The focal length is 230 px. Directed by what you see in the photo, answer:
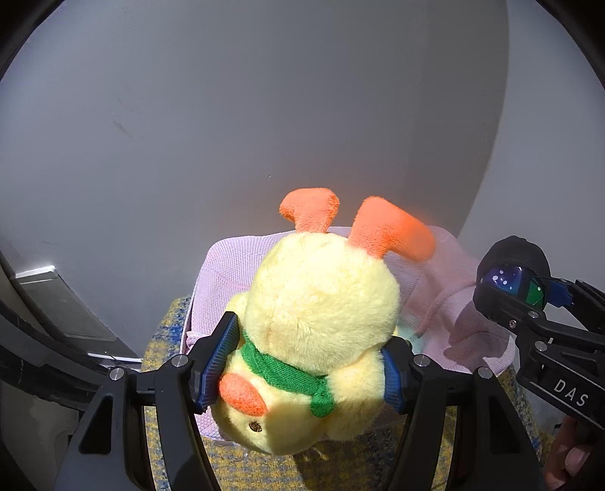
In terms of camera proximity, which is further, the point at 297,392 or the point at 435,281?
the point at 435,281

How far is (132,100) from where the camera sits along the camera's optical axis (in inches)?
6.88

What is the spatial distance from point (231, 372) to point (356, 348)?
0.050 metres

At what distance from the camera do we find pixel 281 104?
0.224 m

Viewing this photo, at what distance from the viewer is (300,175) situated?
28.7cm

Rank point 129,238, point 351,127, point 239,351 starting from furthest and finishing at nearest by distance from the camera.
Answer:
point 129,238 > point 351,127 > point 239,351

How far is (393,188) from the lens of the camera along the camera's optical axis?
0.311 meters

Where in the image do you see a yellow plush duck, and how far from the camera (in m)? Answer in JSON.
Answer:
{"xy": [321, 314], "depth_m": 0.078}

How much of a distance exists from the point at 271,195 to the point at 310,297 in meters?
0.243

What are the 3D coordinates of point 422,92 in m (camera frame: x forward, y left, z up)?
(0.212, -0.153, 0.202)

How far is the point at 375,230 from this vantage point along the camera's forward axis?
0.288ft

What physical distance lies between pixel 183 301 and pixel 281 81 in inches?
13.78

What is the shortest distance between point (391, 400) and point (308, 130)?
0.270m

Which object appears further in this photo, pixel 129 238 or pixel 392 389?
pixel 129 238

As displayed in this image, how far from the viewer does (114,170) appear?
8.97 inches

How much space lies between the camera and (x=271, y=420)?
71 mm

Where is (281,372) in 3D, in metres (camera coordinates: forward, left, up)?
(0.079, 0.008, -0.045)

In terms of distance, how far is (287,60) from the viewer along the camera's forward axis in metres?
0.187
